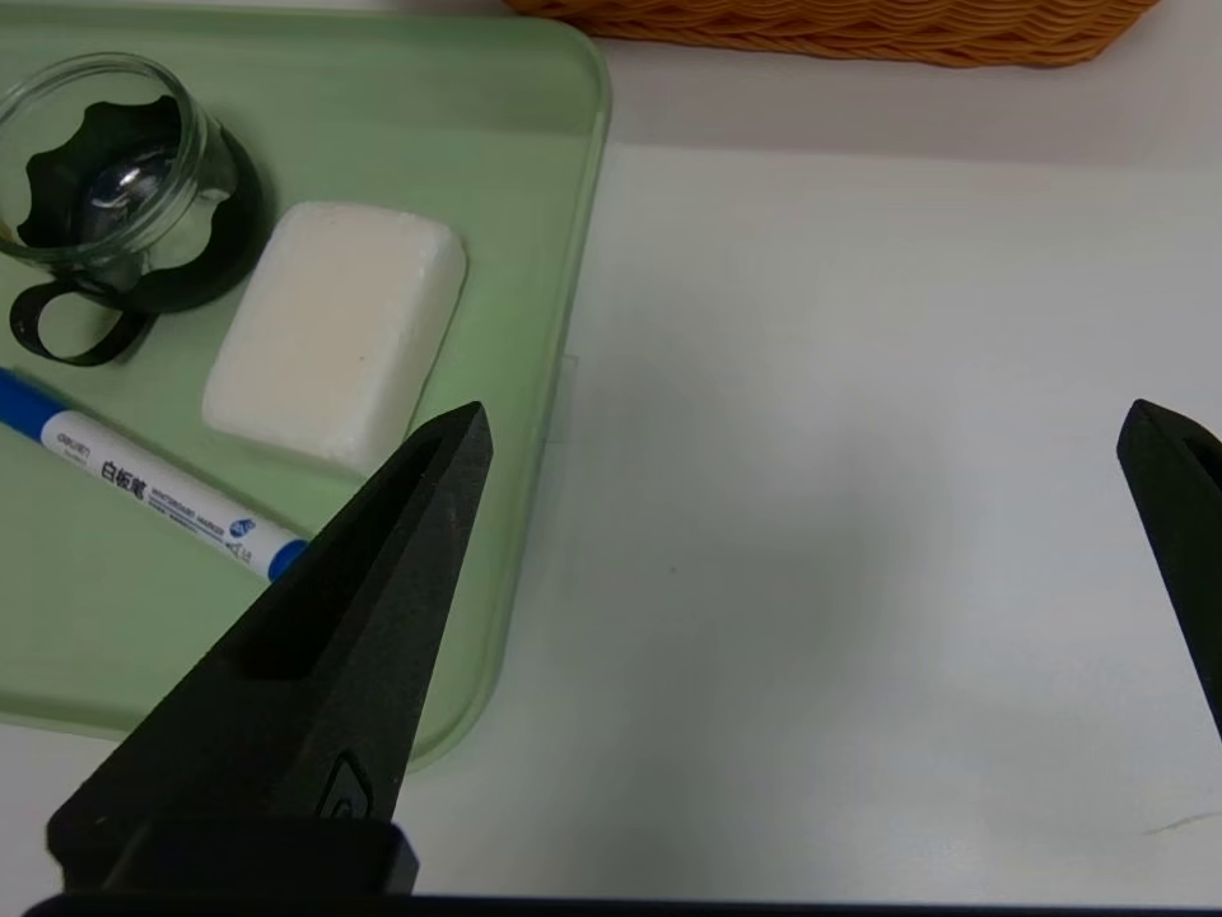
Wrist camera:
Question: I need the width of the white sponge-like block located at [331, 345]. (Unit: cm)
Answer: 6.3 cm

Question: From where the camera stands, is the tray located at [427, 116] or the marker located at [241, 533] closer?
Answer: the marker

